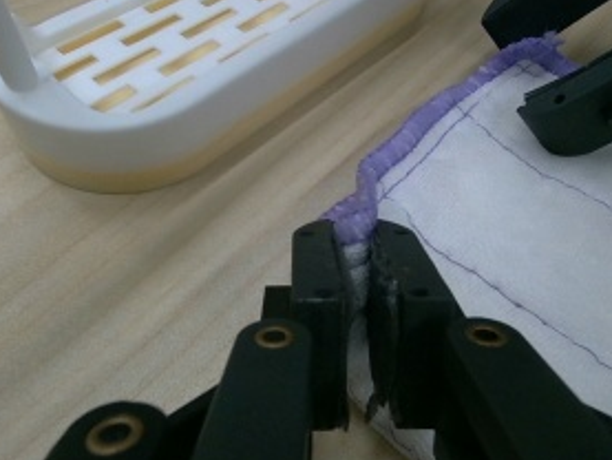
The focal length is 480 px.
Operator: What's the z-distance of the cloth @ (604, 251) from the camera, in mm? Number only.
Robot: 117
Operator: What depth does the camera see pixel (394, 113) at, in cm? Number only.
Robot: 15.8
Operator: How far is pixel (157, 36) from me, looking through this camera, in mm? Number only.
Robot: 150
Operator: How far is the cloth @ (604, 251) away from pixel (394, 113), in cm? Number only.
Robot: 7.5
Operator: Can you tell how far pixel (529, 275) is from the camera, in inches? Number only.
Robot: 4.3
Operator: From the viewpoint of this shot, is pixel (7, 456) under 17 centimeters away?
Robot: Yep.
